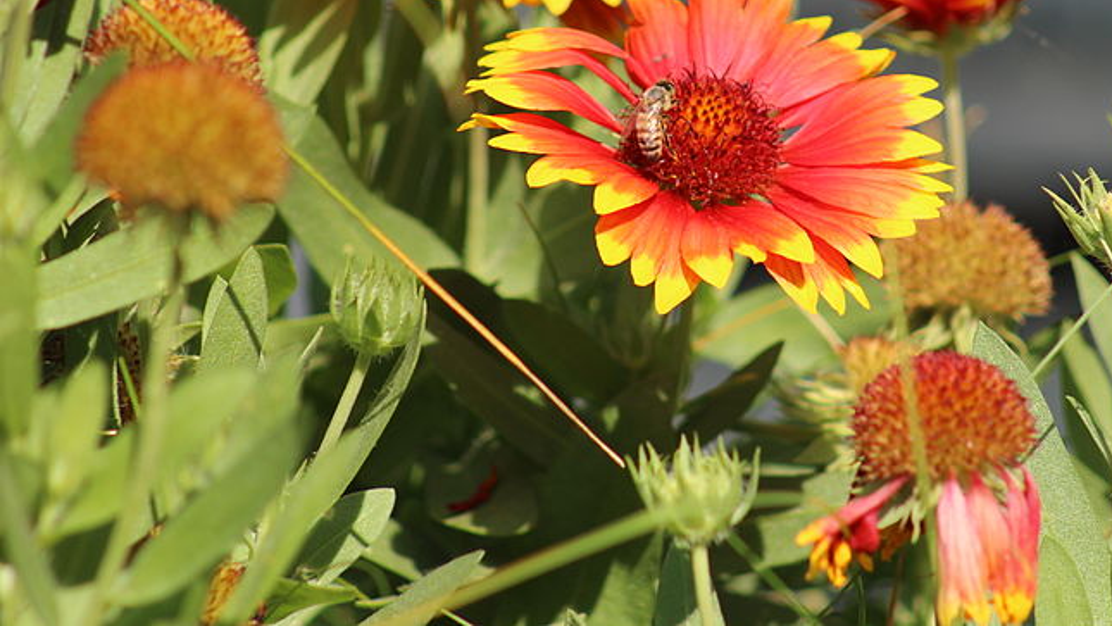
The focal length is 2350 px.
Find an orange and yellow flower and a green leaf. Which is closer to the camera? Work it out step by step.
Orange and yellow flower: pixel (724, 138), depth ≈ 40.0 cm
Green leaf: pixel (319, 490), depth ≈ 27.2 cm
Comparison: 27.2 < 40.0
Closer to the camera: green leaf
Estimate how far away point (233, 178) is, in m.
0.261
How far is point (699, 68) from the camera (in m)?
0.420
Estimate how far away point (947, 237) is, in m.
0.436
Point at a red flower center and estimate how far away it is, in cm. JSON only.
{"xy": [707, 142], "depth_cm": 39.8}
